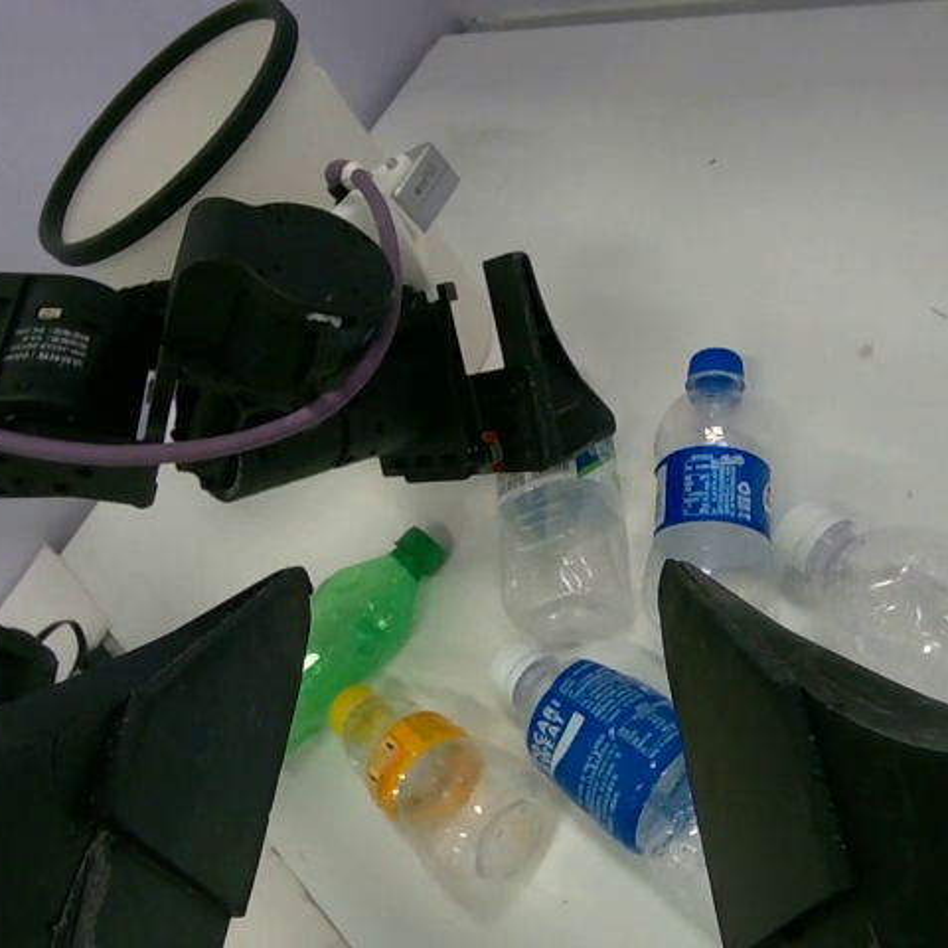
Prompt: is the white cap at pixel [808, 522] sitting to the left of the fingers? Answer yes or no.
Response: No.

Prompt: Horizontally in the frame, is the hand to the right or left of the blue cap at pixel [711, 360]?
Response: Left.

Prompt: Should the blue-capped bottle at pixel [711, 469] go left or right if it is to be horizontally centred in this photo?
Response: Left.

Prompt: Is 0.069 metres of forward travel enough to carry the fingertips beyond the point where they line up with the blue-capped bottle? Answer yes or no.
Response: No.

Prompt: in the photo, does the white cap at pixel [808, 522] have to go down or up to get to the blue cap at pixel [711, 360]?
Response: Up.

